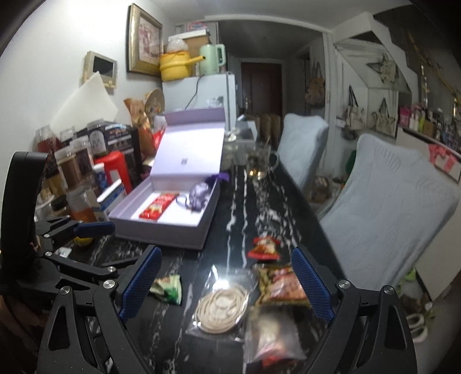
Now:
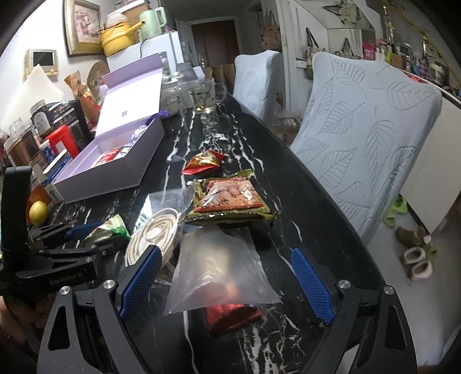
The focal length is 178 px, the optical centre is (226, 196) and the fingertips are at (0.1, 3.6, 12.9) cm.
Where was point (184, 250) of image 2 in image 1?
[251, 319]
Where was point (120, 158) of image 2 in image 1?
[193, 225]
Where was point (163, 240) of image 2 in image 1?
[235, 311]
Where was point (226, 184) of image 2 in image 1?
[289, 280]
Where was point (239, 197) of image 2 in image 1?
[296, 291]
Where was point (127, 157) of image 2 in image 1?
[198, 226]
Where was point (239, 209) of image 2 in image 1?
[295, 300]
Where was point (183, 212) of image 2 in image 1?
[251, 292]
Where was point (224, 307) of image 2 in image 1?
[275, 358]
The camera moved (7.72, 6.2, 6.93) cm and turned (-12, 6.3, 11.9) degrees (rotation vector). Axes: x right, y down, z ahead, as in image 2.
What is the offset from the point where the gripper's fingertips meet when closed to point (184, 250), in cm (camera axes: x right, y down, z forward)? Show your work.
In image 1: (251, 319)
Lens distortion: too large to triangulate
Estimated depth ≈ 14.1 cm
Right of the camera ≈ -3.6 cm
Down from the camera ≈ 4.6 cm
From the fingertips = (right, down, depth) - fingertips = (-3.6, 4.6, 14.1) - (0.1, 3.6, 12.9) = (-3.7, 1.0, 1.2) cm
Would closing now pinch that exact spot? maybe
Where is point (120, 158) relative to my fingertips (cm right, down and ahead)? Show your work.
In image 1: (193, 225)
Lens distortion: too large to triangulate
Estimated depth ≈ 23.7 cm
Right of the camera ≈ -16.5 cm
Down from the camera ≈ -5.8 cm
From the fingertips = (right, down, depth) - fingertips = (-16.5, -5.8, 23.7) - (0.1, 3.6, 12.9) = (-16.6, -9.4, 10.8) cm
Would closing now pinch that exact spot? no
